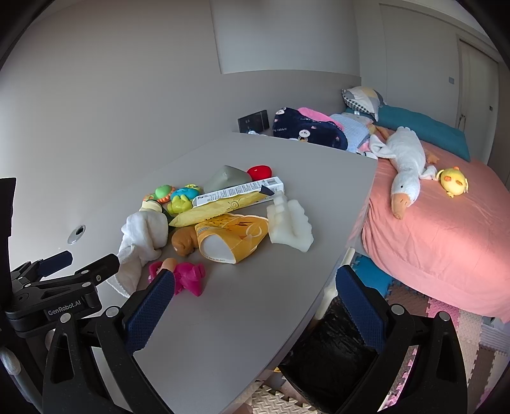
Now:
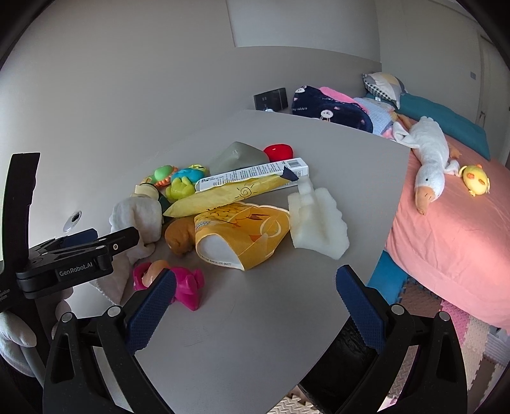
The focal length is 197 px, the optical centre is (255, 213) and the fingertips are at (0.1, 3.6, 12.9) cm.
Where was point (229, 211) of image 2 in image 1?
[222, 220]
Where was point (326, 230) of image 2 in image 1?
[295, 230]
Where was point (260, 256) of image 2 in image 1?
[247, 250]
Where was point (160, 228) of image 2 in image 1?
[167, 235]
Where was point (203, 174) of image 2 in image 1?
[198, 192]
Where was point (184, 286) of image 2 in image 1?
[190, 275]
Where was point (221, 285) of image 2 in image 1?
[218, 275]
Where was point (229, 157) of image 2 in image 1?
[220, 178]
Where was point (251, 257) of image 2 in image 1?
[240, 250]
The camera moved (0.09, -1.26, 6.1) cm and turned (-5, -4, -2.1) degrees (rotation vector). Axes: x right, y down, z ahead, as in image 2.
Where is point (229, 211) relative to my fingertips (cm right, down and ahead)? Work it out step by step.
In image 1: (222, 220)
Lens distortion: small
With the camera's turn undone = (222, 220) rotated by (5, 4, 2.1) degrees = (236, 202)
Disparity in y = 202 − 211 = -9 px, too small to triangulate
Depth ≈ 19.4 cm
Right of the camera = (x − centre x) × depth ÷ focal length = (229 − 255) × 19.4 ÷ 197 = -2.6 cm
Down from the camera = (y − centre y) × depth ÷ focal length = (211 − 213) × 19.4 ÷ 197 = -0.2 cm
Offset = (right, down, depth) − fingertips = (-2.6, -0.2, 19.4) − (0.1, 3.6, 12.9) = (-2.7, -3.8, 6.5) cm
Between the fingers? no
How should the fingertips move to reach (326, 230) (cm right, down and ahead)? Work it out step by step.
In image 1: (295, 230)
Lens distortion: too large to triangulate
Depth ≈ 16.1 cm
Right of the camera ≈ 6.1 cm
Down from the camera ≈ 1.4 cm
Offset = (right, down, depth) − fingertips = (6.1, 1.4, 16.1) − (0.1, 3.6, 12.9) = (6.0, -2.2, 3.2) cm
Between the fingers? no
